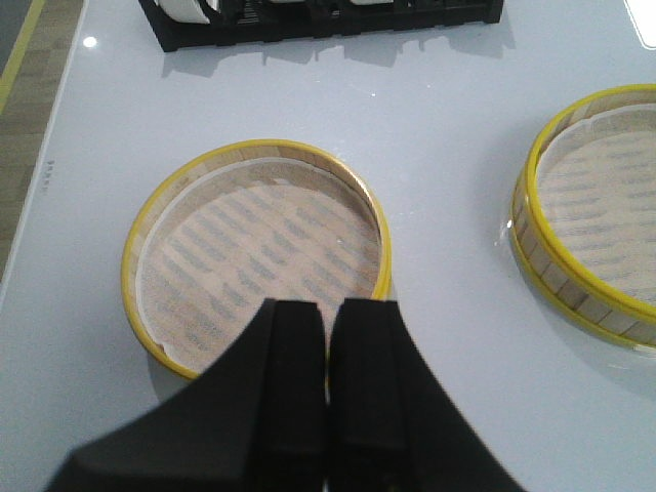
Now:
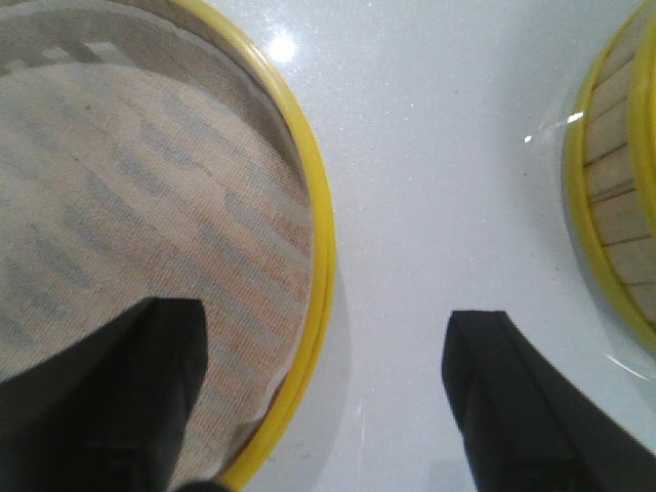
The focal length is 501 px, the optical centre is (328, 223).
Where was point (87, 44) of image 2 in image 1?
[272, 177]
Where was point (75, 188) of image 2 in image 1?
[266, 238]
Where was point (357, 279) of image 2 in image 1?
[402, 284]
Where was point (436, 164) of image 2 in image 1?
[440, 228]
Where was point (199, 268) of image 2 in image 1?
[325, 270]
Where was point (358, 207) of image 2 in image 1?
[401, 250]
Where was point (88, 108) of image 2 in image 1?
[272, 204]
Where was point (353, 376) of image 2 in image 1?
hidden
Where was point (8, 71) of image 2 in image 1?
[235, 190]
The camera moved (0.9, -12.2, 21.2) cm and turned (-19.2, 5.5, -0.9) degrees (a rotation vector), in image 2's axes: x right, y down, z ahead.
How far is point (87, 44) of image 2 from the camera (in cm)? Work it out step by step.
Match in image 1: (272, 177)
Lens distortion: small
Without the rotation = (272, 177) rotated by (19.2, -5.5, 0.9) degrees = (217, -9)
Shift in x = 217 - 87 = 130 px
Pixels from centre = 217 - 328 = -111 px
Depth = (focal length * move right - pixels from centre * move ahead) / shift = (501 * 0.9 - (-111) * 21.2) / 130 = (450.9 - (-2353.2)) / 130 = 2804.1 / 130 = 21.6 cm
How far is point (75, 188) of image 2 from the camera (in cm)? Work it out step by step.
Match in image 1: (266, 238)
Lens distortion: small
Without the rotation = (266, 238) rotated by (19.2, -5.5, 0.9) degrees = (213, 62)
Shift in x = 213 - 75 = 138 px
Pixels from centre = 213 - 328 = -115 px
Depth = (focal length * move right - pixels from centre * move ahead) / shift = (501 * 0.9 - (-115) * 21.2) / 138 = (450.9 - (-2438)) / 138 = 2888.9 / 138 = 20.9 cm
